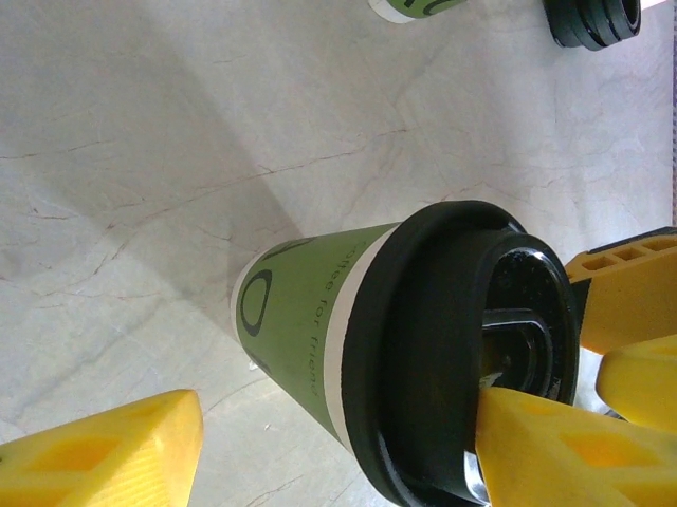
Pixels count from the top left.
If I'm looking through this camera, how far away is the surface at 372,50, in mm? It's 237 millimeters away.
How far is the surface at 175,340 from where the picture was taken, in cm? Around 18.0 centimeters.
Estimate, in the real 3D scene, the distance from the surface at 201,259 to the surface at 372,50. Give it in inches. Approximately 6.0 inches.
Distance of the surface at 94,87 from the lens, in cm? Roughly 15.9 centimeters.
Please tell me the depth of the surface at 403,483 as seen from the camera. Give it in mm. Roughly 101 millimeters from the viewpoint.
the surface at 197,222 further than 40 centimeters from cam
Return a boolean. false
